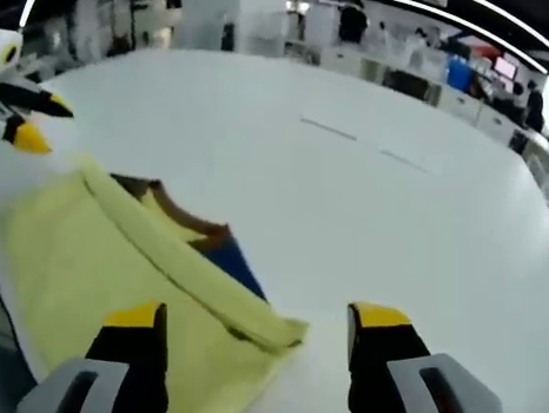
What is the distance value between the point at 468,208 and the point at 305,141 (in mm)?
308

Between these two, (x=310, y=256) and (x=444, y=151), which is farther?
(x=444, y=151)

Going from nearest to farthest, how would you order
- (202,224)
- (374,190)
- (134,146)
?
(202,224)
(374,190)
(134,146)

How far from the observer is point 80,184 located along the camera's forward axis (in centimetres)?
26.7

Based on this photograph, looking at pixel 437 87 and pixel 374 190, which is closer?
pixel 374 190

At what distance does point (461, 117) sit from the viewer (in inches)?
63.68

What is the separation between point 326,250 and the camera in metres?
0.245

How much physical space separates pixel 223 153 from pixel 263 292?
0.228m

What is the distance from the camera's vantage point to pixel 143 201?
0.867 feet

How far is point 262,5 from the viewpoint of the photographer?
7.475ft

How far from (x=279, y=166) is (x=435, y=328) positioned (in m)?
0.281

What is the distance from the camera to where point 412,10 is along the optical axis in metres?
4.134

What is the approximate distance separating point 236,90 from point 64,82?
1.058 meters

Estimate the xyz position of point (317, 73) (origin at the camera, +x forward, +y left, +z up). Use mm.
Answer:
(872, -175, 515)

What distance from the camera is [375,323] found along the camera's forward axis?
0.085 meters

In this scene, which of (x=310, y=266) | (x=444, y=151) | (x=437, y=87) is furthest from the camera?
(x=437, y=87)

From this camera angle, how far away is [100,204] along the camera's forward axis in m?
0.246

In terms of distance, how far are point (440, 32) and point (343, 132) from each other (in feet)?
22.689

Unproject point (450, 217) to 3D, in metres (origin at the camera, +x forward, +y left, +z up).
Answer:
(0.302, -0.260, -0.019)

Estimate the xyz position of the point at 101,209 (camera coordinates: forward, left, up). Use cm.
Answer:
(24.3, 20.1, -0.5)

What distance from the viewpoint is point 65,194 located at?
0.249 m

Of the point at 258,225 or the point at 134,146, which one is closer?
the point at 258,225

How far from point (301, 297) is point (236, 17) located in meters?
2.940
